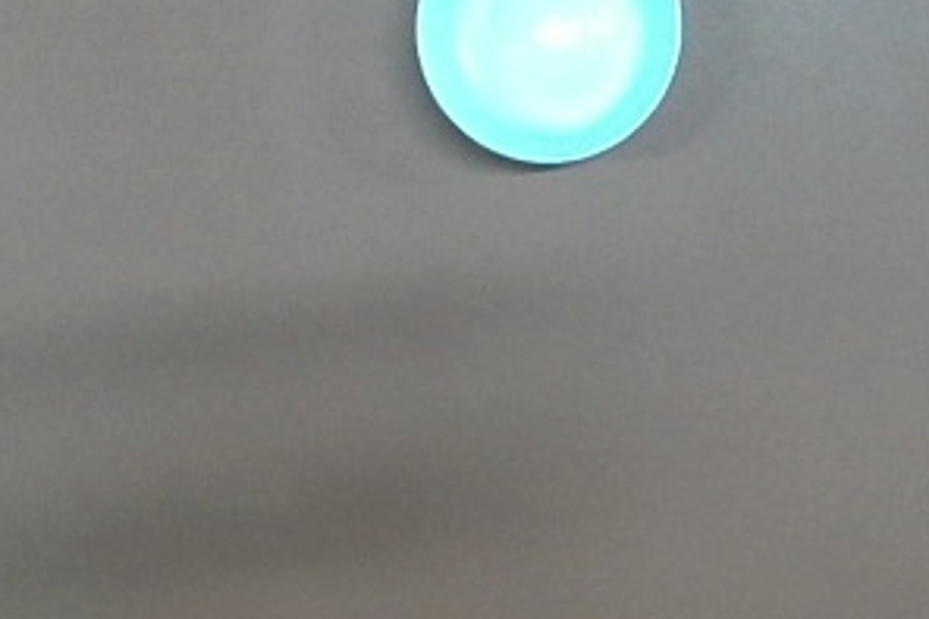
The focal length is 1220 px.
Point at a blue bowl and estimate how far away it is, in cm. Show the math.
Position in the image: (550, 4)
Opposite edges: (415, 28), (679, 28)
Size in the image = 679 - 415 = 264 px
Physical size ≈ 12.4 cm
Distance = focal length · physical size / size in the image = 1220 · 12.4 / 264 = 57.3 cm
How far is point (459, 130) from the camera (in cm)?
59.9
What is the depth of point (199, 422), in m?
0.633
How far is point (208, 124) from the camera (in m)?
0.604
